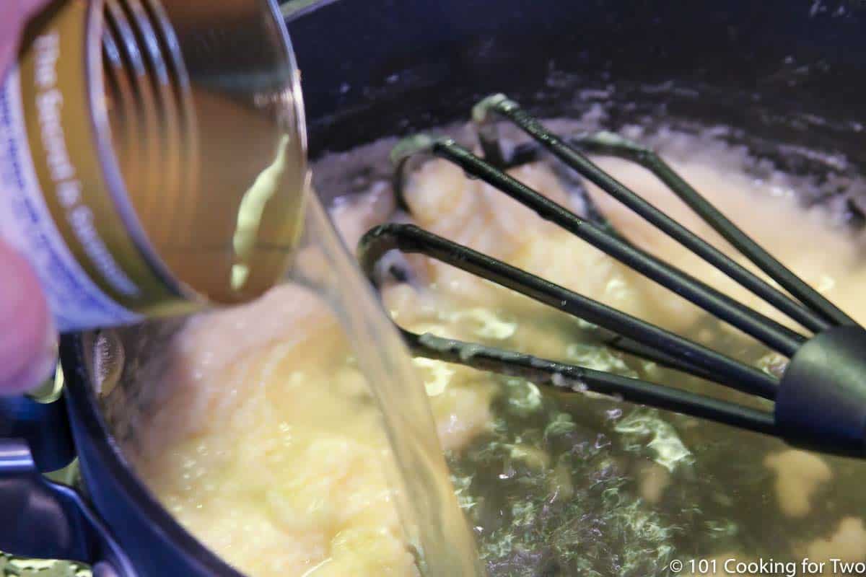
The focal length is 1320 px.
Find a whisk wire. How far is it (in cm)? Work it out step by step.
Pixel: (563, 303)
Edges: (372, 230), (774, 386)
Apparent size = sqrt((774 - 372)^2 + (386 - 230)^2) = 431 px
Real size ≈ 11.0 cm
Distance = focal length * real size / apparent size = 1320 * 11.0 / 431 = 33.7 cm
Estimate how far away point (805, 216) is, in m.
0.420
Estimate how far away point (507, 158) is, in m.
0.418
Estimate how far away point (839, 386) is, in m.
0.281
